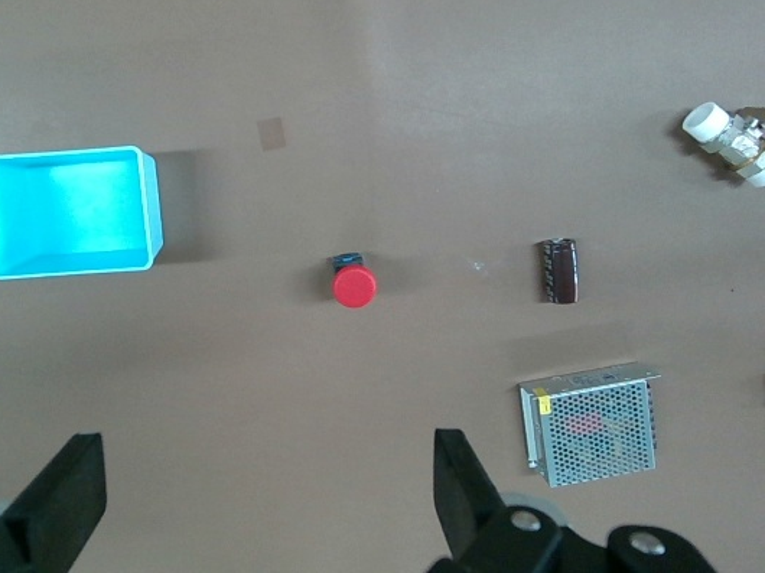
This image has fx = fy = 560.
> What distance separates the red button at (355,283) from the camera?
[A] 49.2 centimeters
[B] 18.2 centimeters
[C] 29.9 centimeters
A
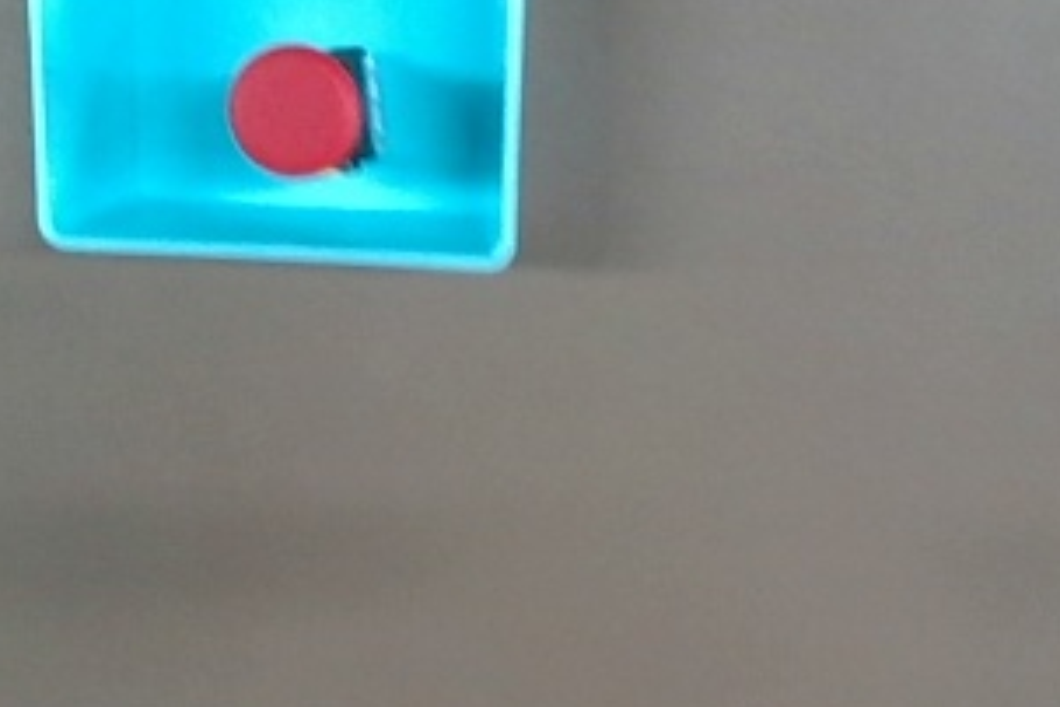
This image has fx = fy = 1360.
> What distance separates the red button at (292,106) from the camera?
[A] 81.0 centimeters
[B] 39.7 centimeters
B
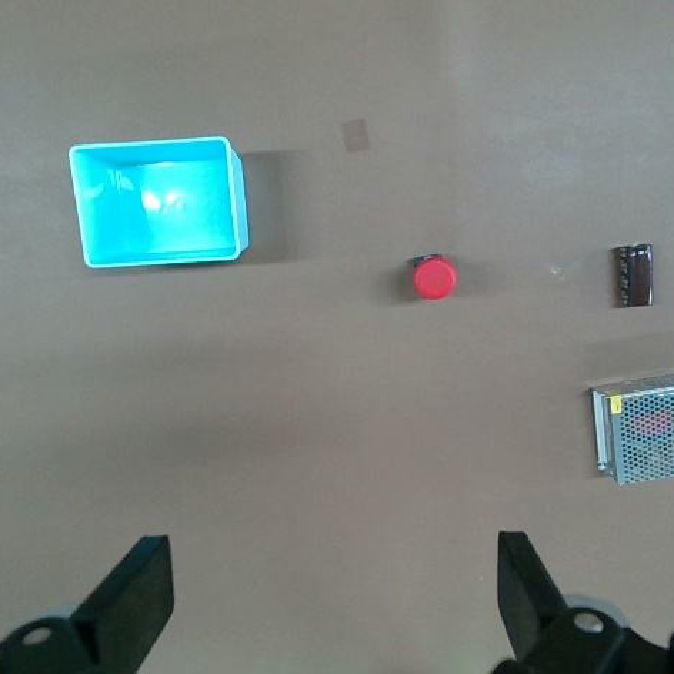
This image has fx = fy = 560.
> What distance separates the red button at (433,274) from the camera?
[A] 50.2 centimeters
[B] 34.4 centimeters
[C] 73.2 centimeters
A
